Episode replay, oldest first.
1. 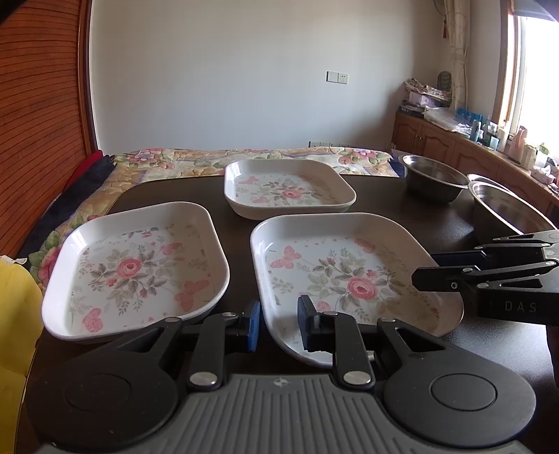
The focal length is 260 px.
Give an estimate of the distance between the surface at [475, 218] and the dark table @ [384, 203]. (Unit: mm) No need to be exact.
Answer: It's about 125 mm.
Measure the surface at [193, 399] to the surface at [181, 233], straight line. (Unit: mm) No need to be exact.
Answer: Straight line: 208 mm.
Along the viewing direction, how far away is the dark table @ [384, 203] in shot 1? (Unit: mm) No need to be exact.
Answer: It's about 322 mm away.
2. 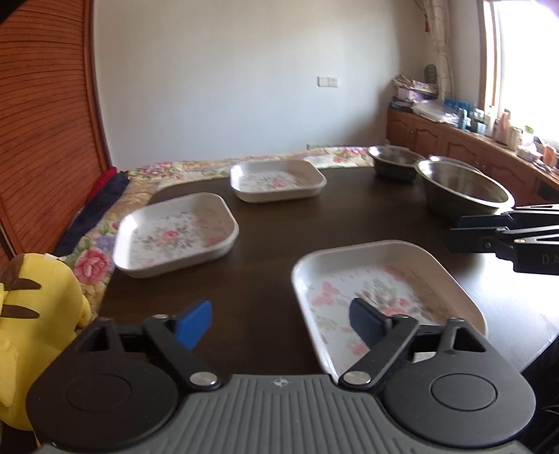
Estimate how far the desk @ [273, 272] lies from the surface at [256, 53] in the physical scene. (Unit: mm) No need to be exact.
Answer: About 1999 mm.
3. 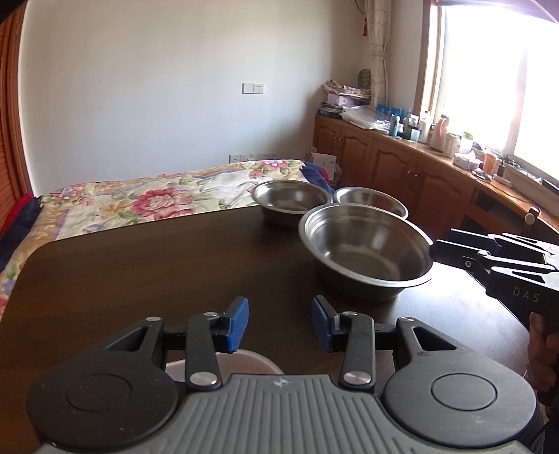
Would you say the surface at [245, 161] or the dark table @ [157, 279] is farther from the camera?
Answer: The surface at [245, 161] is farther.
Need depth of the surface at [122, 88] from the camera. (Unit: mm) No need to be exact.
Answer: It's roughly 1354 mm from the lens.
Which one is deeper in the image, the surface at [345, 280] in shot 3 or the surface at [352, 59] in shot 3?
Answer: The surface at [352, 59] in shot 3 is the more distant one.
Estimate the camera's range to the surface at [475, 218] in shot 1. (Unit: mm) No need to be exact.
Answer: I'd estimate 260 mm.
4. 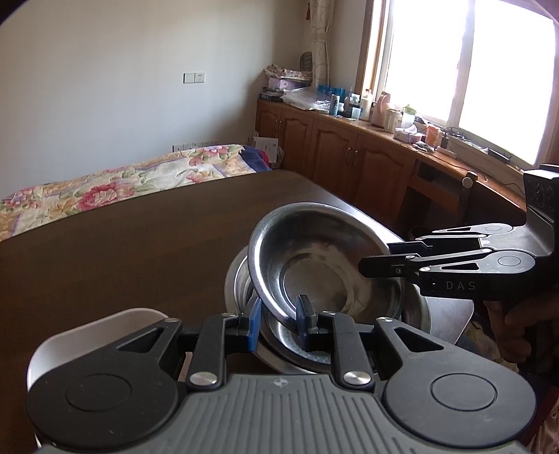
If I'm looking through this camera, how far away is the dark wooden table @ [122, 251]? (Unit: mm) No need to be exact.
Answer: It's roughly 291 mm from the lens.
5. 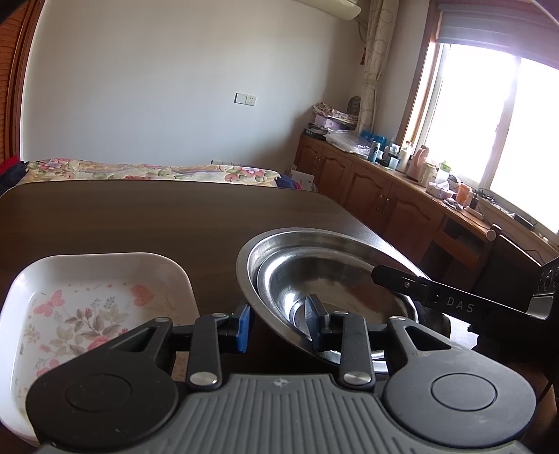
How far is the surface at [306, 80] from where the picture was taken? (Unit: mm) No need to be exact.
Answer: 1945 mm or so.
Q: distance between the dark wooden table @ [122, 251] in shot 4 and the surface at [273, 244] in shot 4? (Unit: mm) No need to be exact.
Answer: About 217 mm, straight-line.
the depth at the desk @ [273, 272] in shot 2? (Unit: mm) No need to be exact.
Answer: 257 mm, roughly.
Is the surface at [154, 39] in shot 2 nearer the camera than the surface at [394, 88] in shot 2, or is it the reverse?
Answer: Closer: the surface at [154, 39] in shot 2
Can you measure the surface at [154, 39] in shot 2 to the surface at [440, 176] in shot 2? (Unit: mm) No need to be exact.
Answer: I get 2134 mm.
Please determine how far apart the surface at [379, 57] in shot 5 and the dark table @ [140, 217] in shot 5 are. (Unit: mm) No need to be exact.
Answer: Just about 2238 mm.
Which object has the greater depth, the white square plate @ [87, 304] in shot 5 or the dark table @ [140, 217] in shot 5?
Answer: The dark table lies farther out.
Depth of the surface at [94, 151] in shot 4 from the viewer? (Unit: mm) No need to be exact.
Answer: Somewhere near 1490 mm.
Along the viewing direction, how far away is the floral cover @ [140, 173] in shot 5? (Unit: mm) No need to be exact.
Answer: It's about 1098 mm away.
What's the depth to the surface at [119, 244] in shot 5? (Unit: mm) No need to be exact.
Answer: It's 248 mm away.
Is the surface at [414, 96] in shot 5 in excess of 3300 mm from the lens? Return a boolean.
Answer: false
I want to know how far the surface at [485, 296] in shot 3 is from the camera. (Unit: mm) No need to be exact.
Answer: 306 mm, roughly.
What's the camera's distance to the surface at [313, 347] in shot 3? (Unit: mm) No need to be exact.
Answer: About 235 mm.
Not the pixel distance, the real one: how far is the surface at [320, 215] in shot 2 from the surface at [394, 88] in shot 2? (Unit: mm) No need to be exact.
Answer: I get 2259 mm.
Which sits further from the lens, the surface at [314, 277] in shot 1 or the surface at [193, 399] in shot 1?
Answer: The surface at [314, 277] in shot 1 sits farther back.
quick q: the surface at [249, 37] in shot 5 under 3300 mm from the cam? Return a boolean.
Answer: true
